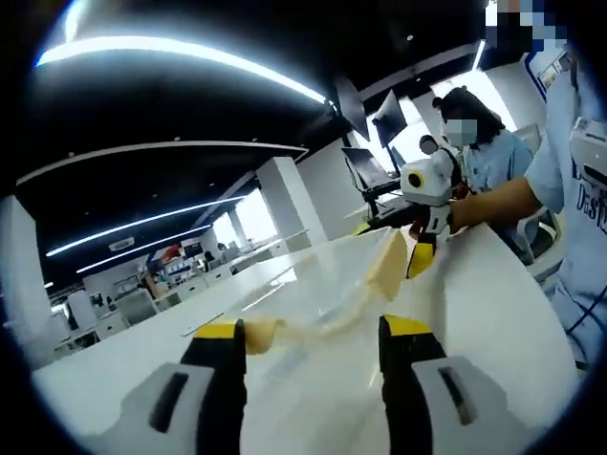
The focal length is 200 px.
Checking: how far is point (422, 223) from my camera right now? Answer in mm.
282
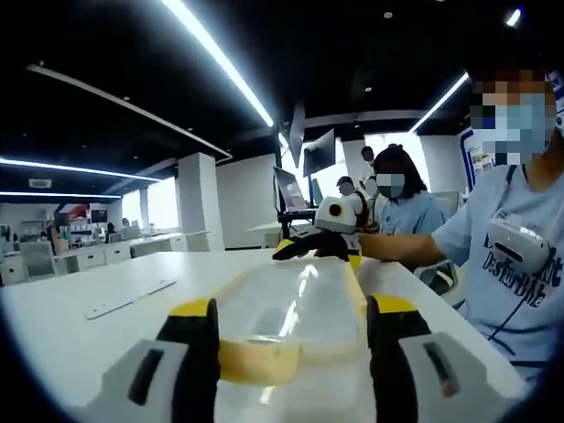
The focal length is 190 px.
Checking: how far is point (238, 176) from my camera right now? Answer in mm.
5008
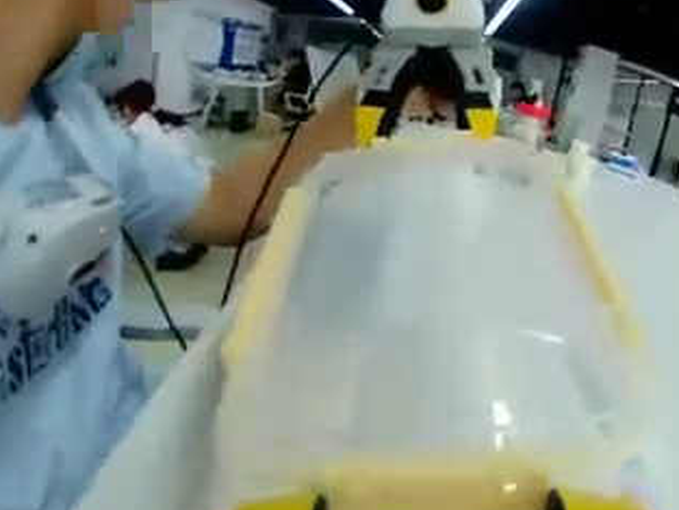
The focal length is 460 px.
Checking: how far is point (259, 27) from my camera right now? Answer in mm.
6094
